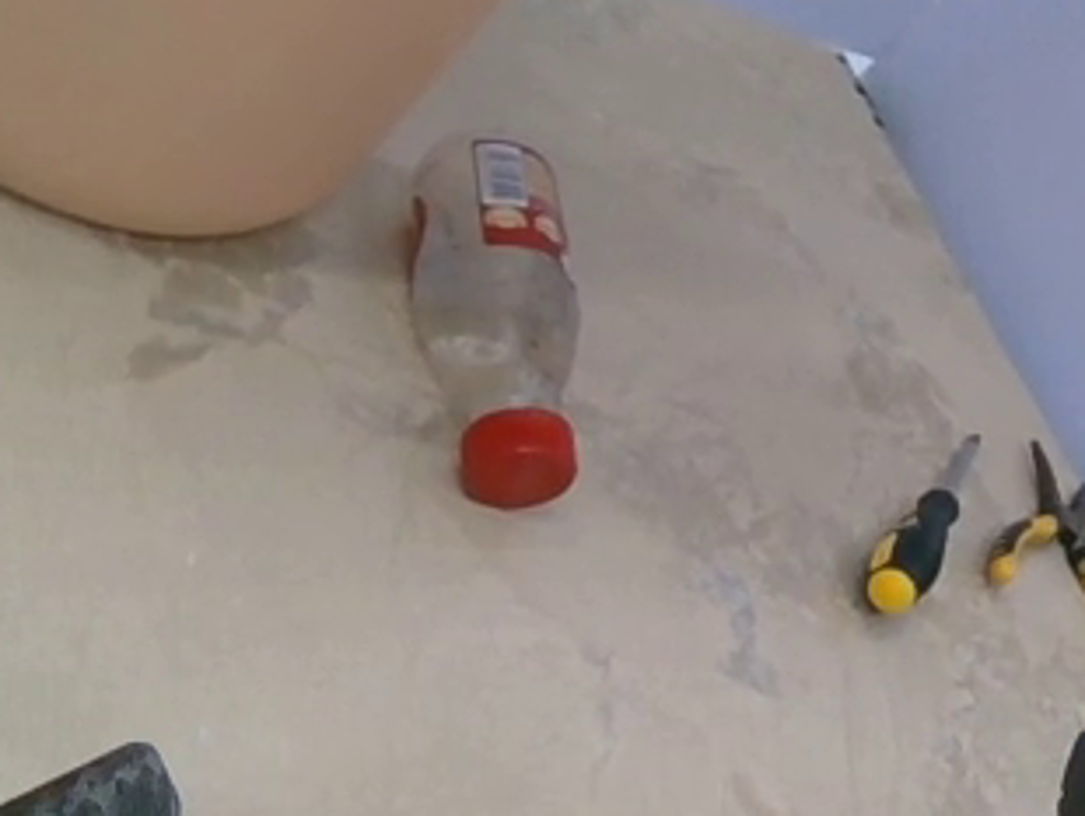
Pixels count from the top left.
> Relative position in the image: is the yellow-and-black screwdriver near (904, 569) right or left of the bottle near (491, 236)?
right
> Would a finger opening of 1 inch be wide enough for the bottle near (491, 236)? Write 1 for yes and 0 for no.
0
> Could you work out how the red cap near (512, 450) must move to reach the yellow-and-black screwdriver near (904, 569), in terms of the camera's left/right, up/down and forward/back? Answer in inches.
right by 5.9, down by 1.8, forward by 5.1
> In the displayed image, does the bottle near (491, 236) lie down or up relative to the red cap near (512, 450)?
up
